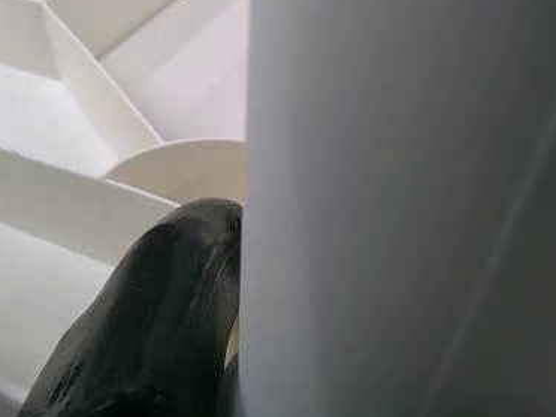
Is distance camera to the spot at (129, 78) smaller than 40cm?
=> Yep.
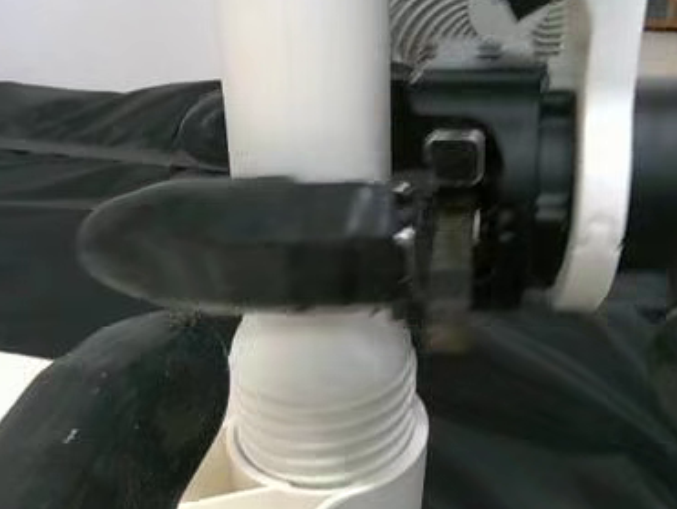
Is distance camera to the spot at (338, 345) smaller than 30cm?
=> Yep.
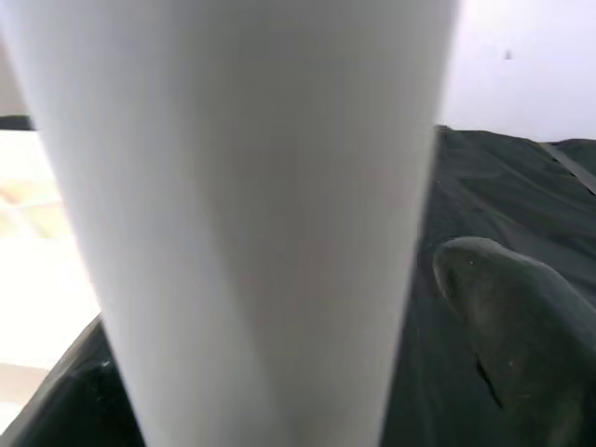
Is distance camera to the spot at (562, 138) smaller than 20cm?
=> Nope.
